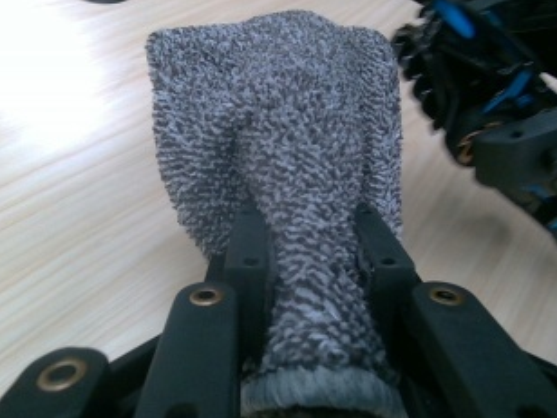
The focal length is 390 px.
the cloth at (290,156) range from camera (centimetres) = 9.7
the spot at (116,232) range from camera (centimetres) = 19.5
the spot at (0,98) range from camera (centimetres) = 23.0
